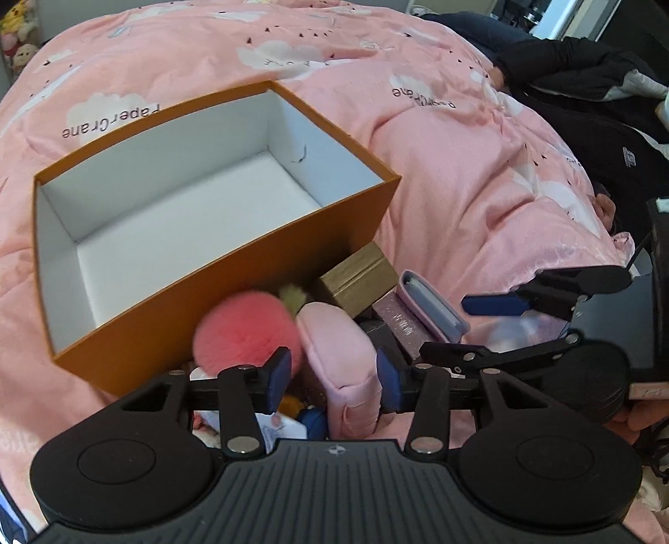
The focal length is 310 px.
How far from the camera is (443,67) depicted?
0.601 m

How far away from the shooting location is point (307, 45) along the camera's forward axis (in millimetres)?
513

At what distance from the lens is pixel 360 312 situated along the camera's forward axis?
0.246 metres

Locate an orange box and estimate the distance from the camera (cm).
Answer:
(234,268), 19.1 cm

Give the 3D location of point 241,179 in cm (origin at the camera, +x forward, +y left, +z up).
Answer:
(35.9, 11.6, 12.3)

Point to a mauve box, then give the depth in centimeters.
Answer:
[397,327], 23.6 centimeters

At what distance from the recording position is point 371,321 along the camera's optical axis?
0.244m

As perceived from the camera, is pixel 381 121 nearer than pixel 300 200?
No

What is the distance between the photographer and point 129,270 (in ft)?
0.921

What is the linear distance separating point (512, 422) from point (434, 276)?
0.249 meters

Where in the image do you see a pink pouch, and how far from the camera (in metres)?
(334,360), 0.189 metres

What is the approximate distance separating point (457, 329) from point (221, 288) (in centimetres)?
17.0

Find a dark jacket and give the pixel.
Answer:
[586, 103]

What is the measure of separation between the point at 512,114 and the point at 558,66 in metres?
0.282

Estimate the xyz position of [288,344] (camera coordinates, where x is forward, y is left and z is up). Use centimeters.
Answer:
(20.2, 3.1, -4.3)

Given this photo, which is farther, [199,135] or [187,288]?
[199,135]

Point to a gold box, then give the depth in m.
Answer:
(355, 280), 0.250 m

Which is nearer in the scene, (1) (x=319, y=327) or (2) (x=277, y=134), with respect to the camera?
(1) (x=319, y=327)

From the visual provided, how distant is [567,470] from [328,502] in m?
0.049

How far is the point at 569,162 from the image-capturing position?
19.42 inches

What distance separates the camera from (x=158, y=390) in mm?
79

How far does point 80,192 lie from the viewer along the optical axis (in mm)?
239

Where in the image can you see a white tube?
[284,427]
